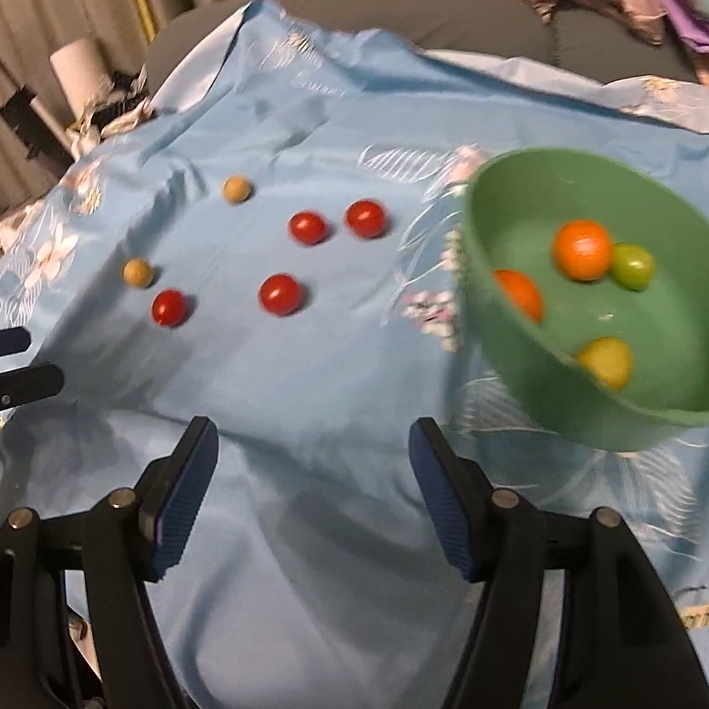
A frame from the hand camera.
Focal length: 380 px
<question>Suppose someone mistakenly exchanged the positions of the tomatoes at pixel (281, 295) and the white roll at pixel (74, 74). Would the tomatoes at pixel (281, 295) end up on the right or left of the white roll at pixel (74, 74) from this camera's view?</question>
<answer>Left</answer>
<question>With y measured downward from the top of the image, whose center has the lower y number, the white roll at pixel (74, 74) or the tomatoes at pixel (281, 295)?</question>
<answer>The white roll</answer>
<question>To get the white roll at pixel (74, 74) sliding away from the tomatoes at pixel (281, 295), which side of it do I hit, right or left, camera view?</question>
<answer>Right</answer>
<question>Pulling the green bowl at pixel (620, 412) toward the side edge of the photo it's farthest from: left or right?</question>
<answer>Left</answer>
